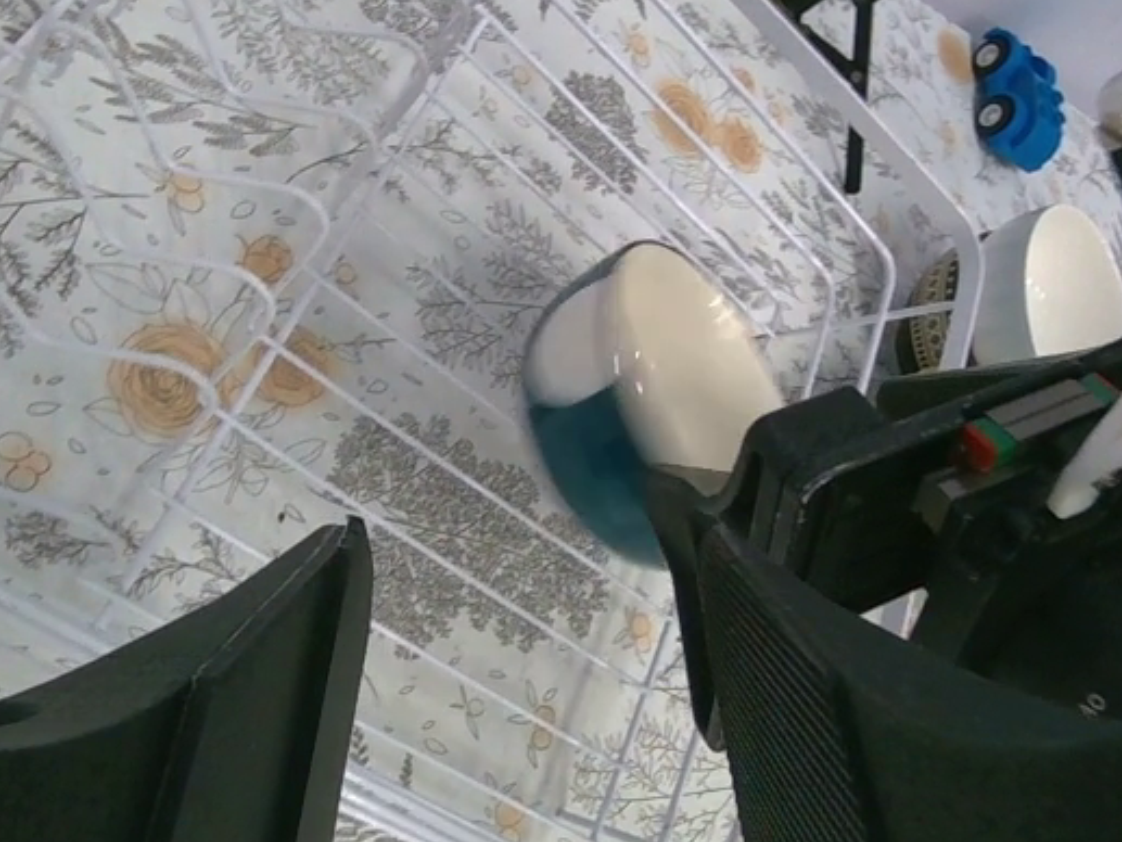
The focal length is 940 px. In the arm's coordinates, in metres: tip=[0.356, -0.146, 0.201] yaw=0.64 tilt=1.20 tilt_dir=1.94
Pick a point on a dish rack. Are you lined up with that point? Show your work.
Dish rack: at (126, 185)
Spot straight below the gripper: (196, 590)
Error right in the picture ~ -0.036 m
Error up in the picture ~ 0.131 m
Picture right, in the arm's axes = (cos(yaw), sin(yaw)) = (cos(0.64), sin(0.64)) = (0.802, 0.597)
Picture up, in the arm's axes = (-sin(yaw), cos(yaw)) = (-0.597, 0.802)
Move = error right * picture right + error up * picture up = -0.036 * (0.802, 0.597) + 0.131 * (-0.597, 0.802) = (-0.107, 0.084) m
Goal = tip + move = (0.356, -0.146) + (-0.107, 0.084) = (0.249, -0.062) m
Distance to move = sqrt((-0.107)**2 + 0.084**2) = 0.136 m
Lined up (within 0.02 m)? 0.136 >= 0.02, so no
